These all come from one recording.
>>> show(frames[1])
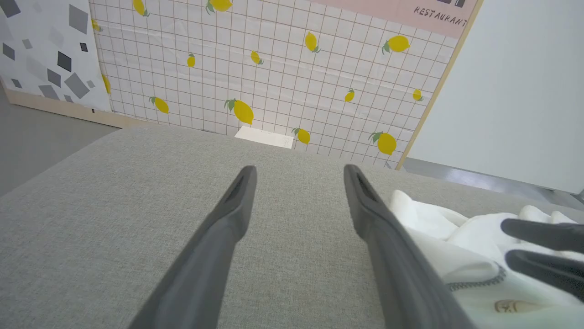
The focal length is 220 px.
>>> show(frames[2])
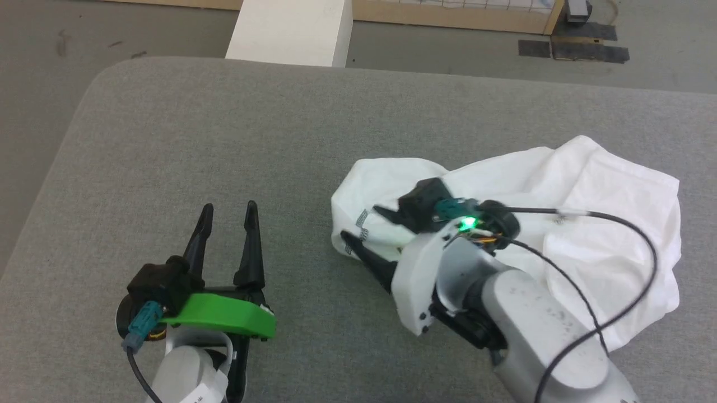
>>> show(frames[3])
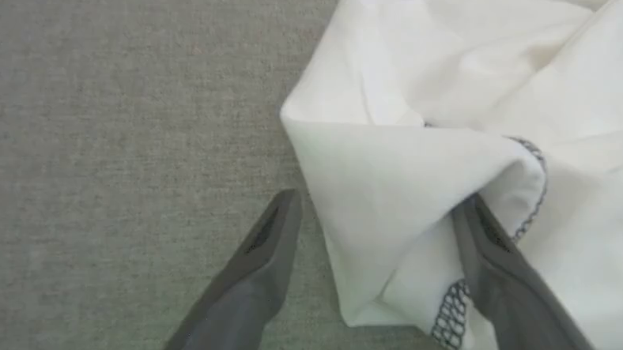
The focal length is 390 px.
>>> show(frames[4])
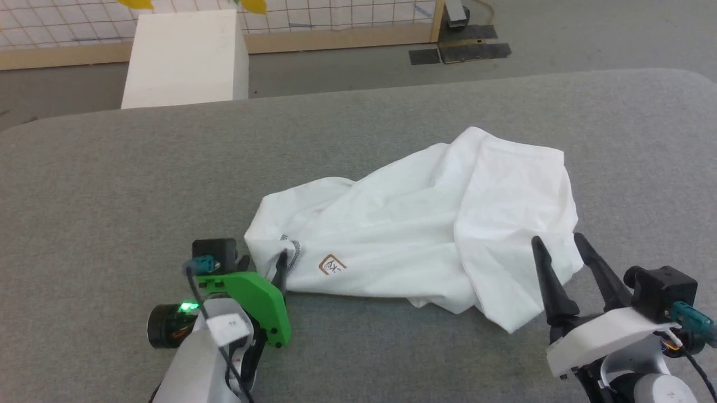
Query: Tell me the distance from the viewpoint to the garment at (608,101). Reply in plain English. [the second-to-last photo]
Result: It's about 11.5 cm away.
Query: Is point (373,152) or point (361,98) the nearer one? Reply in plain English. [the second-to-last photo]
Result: Point (373,152), it seems.
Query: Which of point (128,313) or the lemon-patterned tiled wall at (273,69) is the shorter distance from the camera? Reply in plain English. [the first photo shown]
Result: Point (128,313).
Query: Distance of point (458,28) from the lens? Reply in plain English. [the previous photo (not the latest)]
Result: The depth is 14.5 cm.
